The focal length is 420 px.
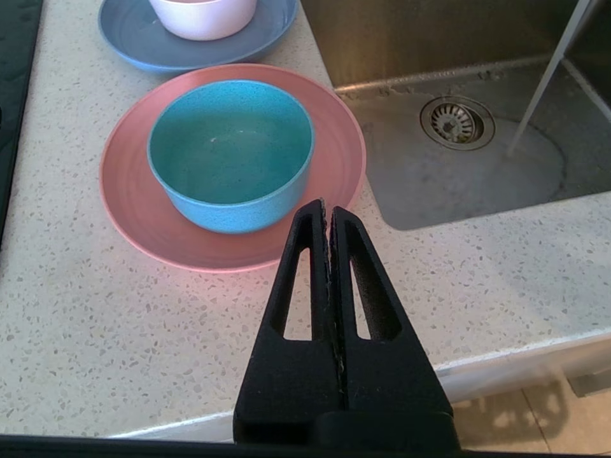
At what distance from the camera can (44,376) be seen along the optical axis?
0.25 m

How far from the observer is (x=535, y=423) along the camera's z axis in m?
0.94

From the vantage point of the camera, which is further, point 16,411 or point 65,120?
point 65,120

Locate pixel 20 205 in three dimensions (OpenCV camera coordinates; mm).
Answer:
(-227, -19, 316)

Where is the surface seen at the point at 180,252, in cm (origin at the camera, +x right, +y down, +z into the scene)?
(-8.5, 1.6, 27.8)

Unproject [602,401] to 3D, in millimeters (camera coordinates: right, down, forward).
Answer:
(664, 388, 954)

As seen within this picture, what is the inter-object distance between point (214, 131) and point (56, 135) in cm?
14.7

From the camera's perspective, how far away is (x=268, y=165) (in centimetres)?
32.2

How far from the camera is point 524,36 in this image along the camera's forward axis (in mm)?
710

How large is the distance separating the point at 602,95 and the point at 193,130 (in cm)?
68.9

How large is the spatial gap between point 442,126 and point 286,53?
13.80 inches

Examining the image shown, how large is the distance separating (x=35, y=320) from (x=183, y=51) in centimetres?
28.1

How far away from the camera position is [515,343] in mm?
272

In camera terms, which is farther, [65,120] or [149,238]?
[65,120]

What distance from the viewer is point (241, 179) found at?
0.32m

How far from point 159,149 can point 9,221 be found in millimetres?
143

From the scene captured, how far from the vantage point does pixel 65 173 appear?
33.2 cm

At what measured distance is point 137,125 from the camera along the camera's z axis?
332mm

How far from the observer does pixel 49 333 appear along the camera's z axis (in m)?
0.27

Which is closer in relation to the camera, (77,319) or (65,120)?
(77,319)

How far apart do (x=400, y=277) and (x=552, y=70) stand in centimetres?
64.1
